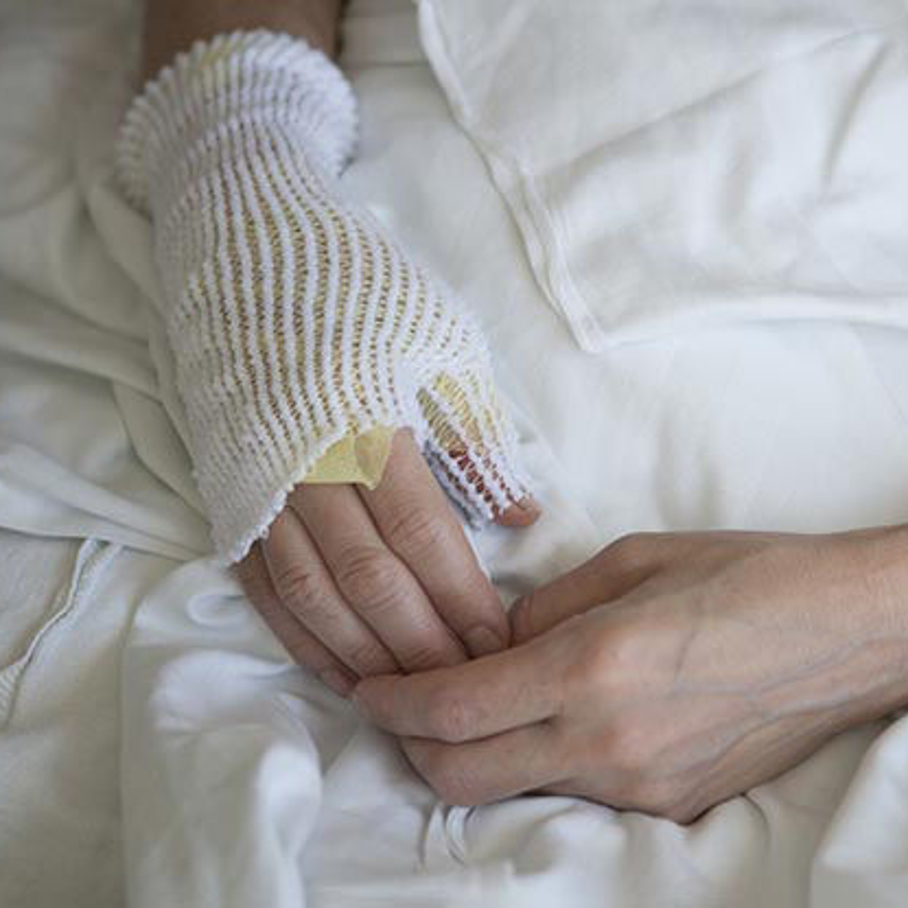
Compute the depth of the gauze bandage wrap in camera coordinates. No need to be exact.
Roughly 0.59 m
